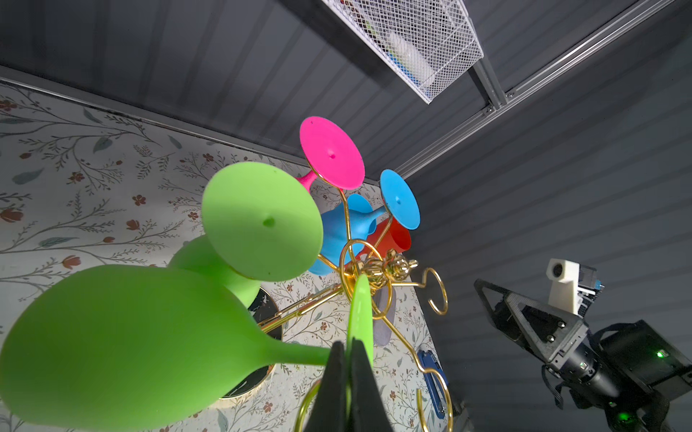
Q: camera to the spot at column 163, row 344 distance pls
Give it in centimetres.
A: It's roughly 10.6 cm from the lens.
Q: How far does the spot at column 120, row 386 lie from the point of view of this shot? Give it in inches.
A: The camera is 3.9 in from the spot at column 120, row 386.
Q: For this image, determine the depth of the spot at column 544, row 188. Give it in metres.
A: Looks like 0.648 m.
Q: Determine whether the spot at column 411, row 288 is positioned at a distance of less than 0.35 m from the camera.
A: no
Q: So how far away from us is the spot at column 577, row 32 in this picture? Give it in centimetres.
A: I'd say 57.4 cm.
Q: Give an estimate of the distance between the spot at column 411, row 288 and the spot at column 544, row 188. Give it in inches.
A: Just about 18.0 in.
